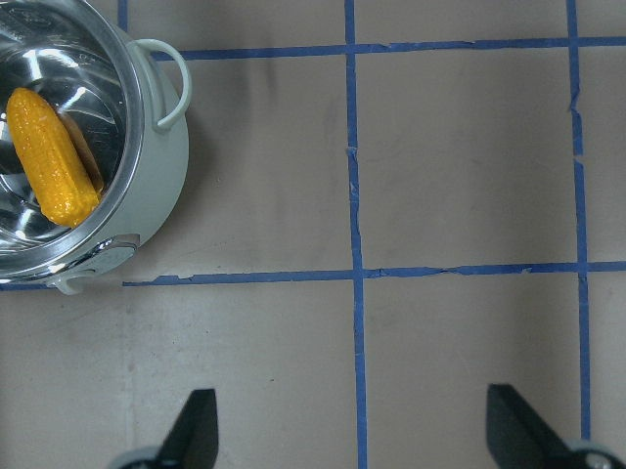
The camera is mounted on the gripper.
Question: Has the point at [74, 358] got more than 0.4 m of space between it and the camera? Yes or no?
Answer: yes

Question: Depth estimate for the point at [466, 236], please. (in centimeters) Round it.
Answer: 48 cm

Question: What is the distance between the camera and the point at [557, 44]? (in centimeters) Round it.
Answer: 48 cm

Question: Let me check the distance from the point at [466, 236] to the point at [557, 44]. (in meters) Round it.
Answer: 0.23 m

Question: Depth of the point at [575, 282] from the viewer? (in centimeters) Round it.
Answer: 48 cm

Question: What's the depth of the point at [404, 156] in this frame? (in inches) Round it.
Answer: 19 in

